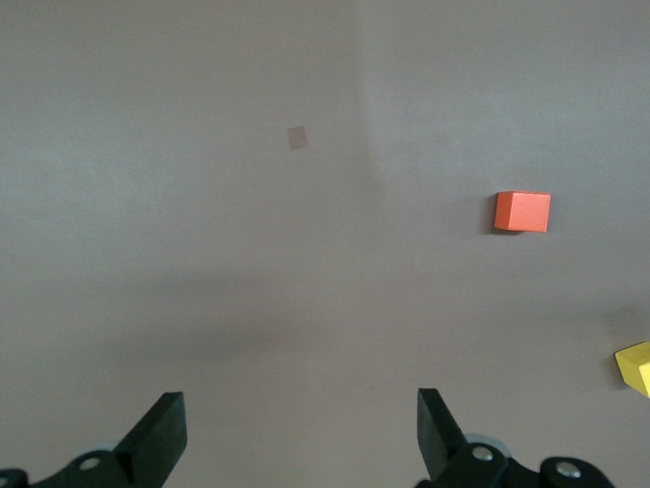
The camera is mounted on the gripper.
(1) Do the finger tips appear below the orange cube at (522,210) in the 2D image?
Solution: Yes.
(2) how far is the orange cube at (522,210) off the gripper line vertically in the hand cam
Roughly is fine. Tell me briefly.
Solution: 80 millimeters up relative to the gripper axis.
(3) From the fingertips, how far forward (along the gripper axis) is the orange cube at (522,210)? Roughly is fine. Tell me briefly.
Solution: 335 millimeters.
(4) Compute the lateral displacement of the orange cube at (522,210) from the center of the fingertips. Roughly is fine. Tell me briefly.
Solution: About 253 millimeters to the right.
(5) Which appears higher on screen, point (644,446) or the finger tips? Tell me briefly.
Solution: In the photo, the finger tips appear higher than point (644,446).
